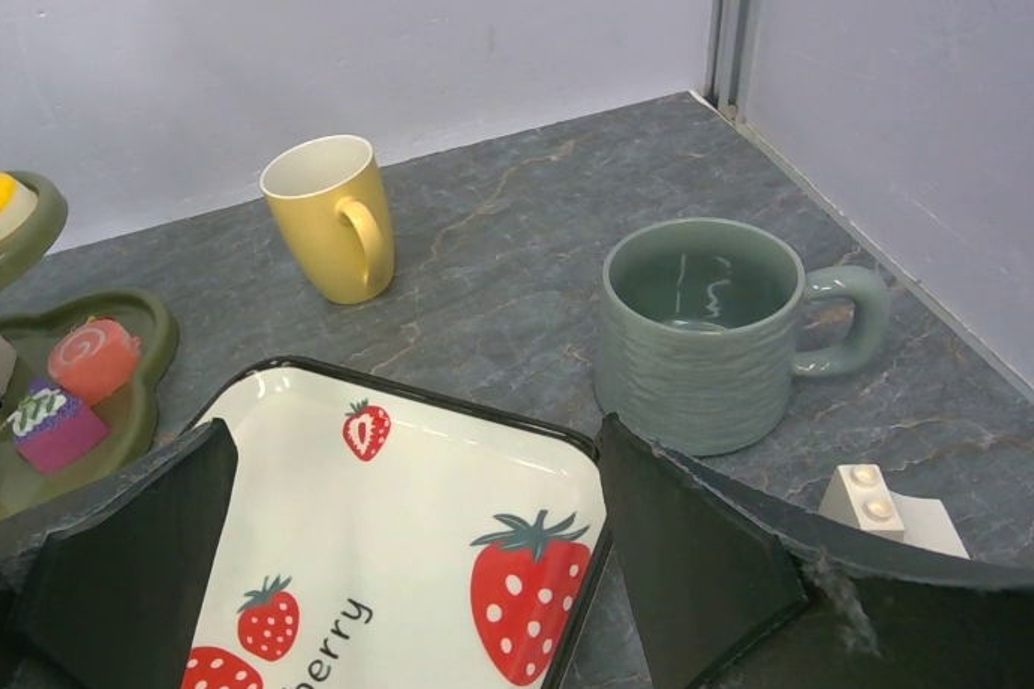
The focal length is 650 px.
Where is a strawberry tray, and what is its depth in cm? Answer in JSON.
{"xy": [412, 550], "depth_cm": 33.0}
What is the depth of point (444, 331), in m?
0.445
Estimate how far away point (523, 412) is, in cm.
38.1
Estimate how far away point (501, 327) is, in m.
0.436
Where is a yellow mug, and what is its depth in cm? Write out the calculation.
Position in the image: (319, 225)
Edges: (308, 143), (358, 301)
Apparent size = √((358 − 308)² + (301 − 143)²) = 166 px
True size ≈ 11.9 cm
Distance from the camera = focal length × true size ÷ apparent size = 650 × 11.9 ÷ 166 = 46.6 cm
